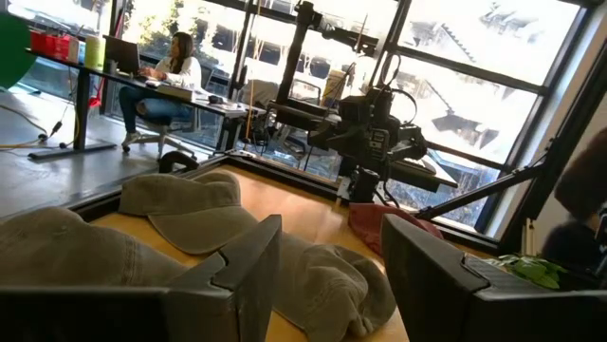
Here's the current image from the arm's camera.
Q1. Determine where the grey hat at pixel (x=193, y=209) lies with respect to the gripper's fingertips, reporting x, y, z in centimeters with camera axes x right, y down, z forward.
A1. (-18.0, 3.4, 35.0)

